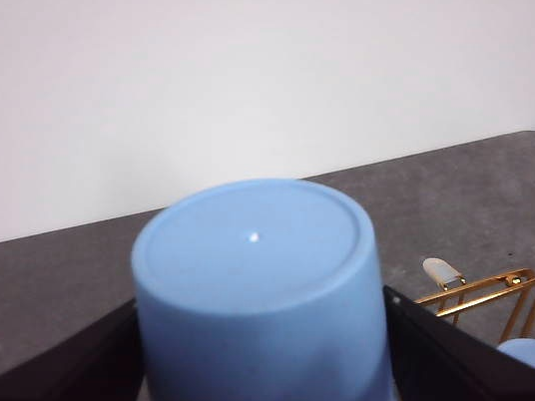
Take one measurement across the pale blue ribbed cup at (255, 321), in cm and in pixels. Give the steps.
Real size ≈ 5.6 cm
Opposite edges: (141, 334), (383, 308)
Apparent size = √((383 - 141)² + (334 - 308)²) = 243 px
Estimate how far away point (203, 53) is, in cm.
60.3
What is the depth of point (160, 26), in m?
0.572
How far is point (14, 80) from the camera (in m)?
0.549
